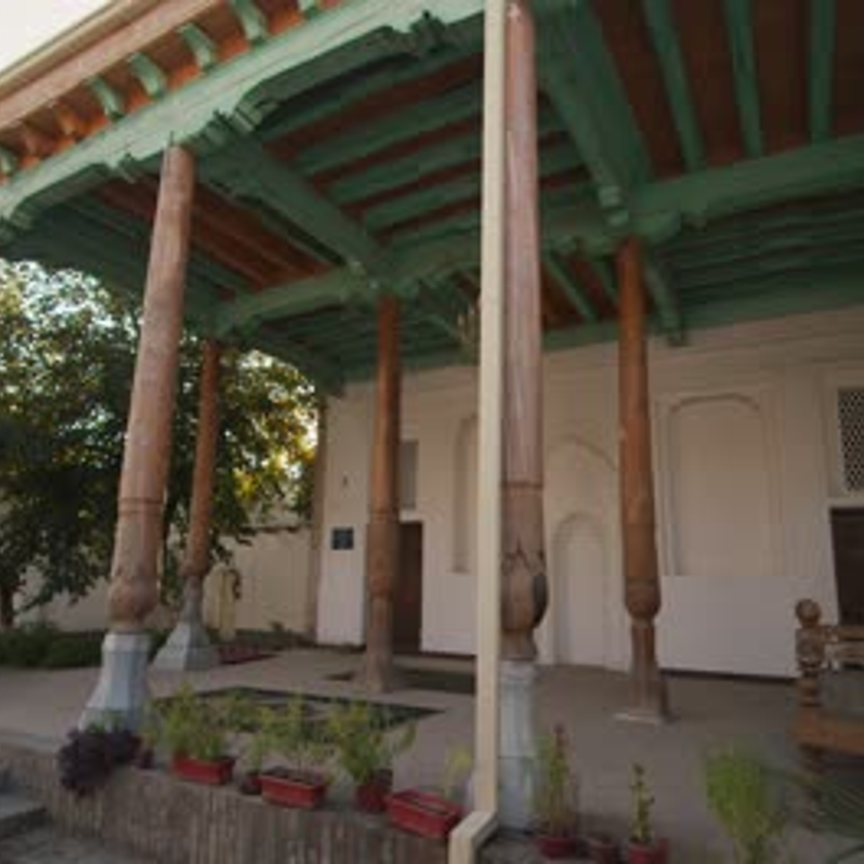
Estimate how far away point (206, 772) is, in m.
4.00
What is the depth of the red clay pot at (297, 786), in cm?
363.5
